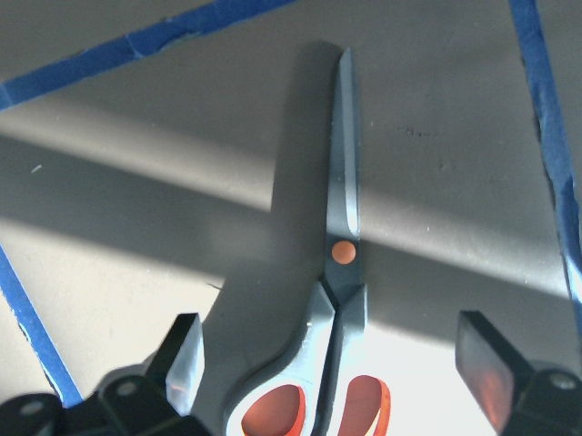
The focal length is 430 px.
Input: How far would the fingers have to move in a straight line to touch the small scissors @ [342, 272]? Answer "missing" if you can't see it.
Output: That's about 2.6 cm.
